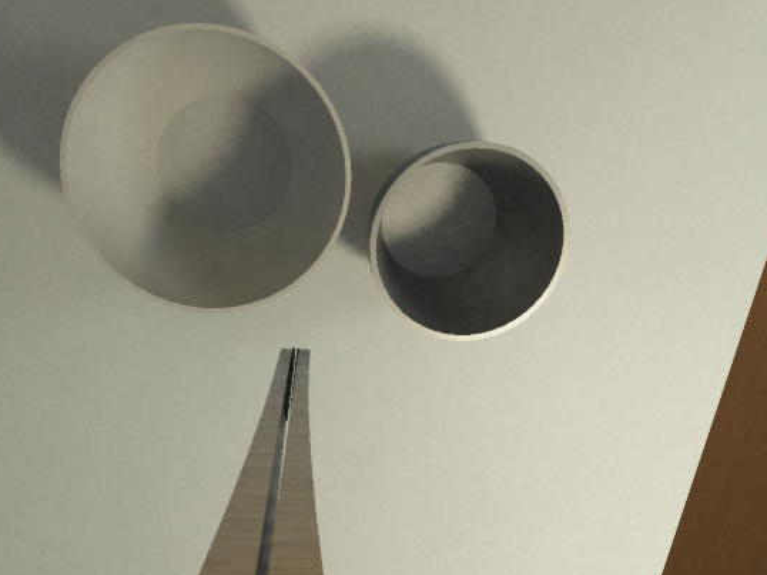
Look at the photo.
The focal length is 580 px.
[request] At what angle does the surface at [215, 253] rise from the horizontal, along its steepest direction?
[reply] 56 degrees
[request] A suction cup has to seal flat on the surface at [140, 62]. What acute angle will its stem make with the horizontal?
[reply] 12 degrees
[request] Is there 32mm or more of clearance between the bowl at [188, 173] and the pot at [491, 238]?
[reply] No
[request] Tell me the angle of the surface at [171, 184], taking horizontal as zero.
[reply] 1 degree
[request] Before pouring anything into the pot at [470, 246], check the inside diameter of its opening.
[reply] 122mm
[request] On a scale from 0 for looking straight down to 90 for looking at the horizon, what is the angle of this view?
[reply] 19 degrees
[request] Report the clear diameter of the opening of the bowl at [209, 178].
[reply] 160mm
